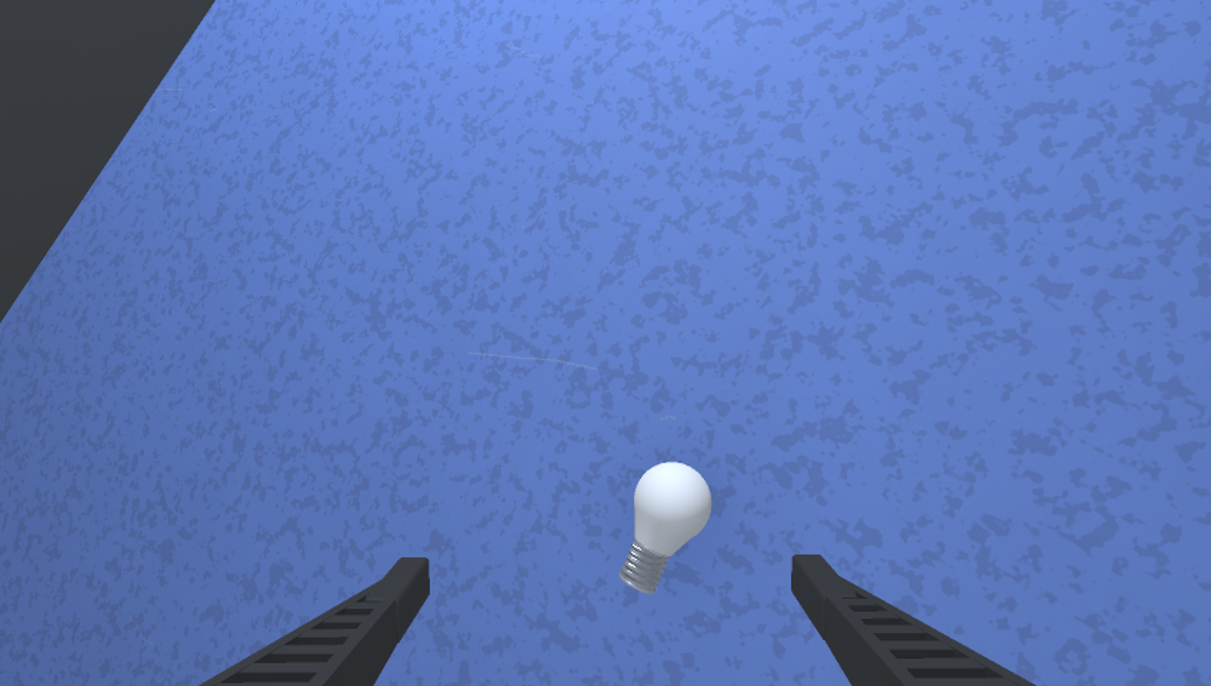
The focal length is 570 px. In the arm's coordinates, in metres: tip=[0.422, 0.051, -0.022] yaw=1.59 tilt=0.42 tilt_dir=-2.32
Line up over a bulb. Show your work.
Bulb: at (664, 520)
Spot straight below the gripper: (643, 557)
Error right in the picture: about 0.009 m
Error up in the picture: about 0.013 m
Picture right, in the arm's axes = (cos(yaw), sin(yaw)) = (cos(1.59), sin(1.59)) = (-0.019, 1.000)
Picture up, in the arm's axes = (-sin(yaw), cos(yaw)) = (-1.000, -0.019)
Move = error right * picture right + error up * picture up = 0.009 * (-0.019, 1.000) + 0.013 * (-1.000, -0.019) = (-0.013, 0.009) m
New position = tip + move = (0.422, 0.051) + (-0.013, 0.009) = (0.409, 0.060) m
Distance to move = sqrt((-0.013)^2 + 0.009^2) = 0.016 m
Lined up to begin with (within 0.02 m)? 0.016 < 0.02, so yes
